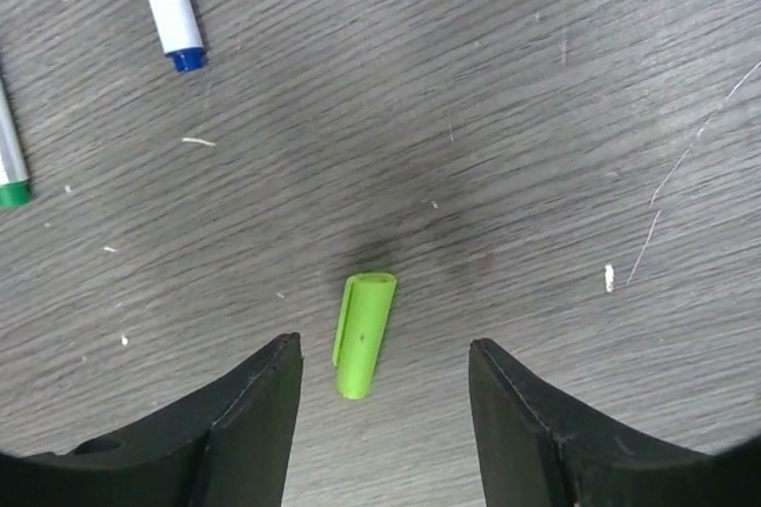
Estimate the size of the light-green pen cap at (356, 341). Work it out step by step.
True size ~ 4.0 cm
Edge pixels: (343, 396), (373, 273)
Size in pixels = sqrt((373 - 343)**2 + (396 - 273)**2) = 127 px
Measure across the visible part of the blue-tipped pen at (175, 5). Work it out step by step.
True size ~ 1.0 cm
Edge pixels: (152, 12), (191, 1)
Size in pixels = sqrt((191 - 152)**2 + (12 - 1)**2) = 41 px
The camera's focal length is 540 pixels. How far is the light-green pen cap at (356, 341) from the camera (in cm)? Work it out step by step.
Depth = focal length * true size / size in pixels = 540 * 4.0 / 127 = 17.0 cm
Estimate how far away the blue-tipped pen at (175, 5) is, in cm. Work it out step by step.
Depth = focal length * true size / size in pixels = 540 * 1.0 / 41 = 13.2 cm
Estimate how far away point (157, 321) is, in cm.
18.1
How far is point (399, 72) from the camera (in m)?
0.141
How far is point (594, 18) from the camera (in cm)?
13.1
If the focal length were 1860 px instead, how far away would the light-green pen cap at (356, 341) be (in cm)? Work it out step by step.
Depth = focal length * true size / size in pixels = 1860 * 4.0 / 127 = 58.6 cm
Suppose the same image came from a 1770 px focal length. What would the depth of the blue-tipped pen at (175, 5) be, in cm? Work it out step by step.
Depth = focal length * true size / size in pixels = 1770 * 1.0 / 41 = 43.2 cm
